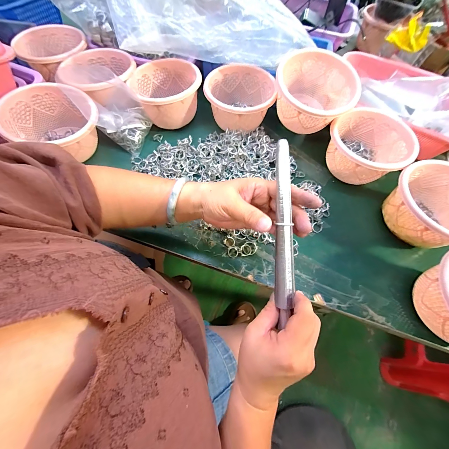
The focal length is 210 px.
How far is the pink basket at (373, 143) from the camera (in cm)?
41.6
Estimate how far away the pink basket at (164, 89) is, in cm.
45.6
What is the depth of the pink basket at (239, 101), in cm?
46.1
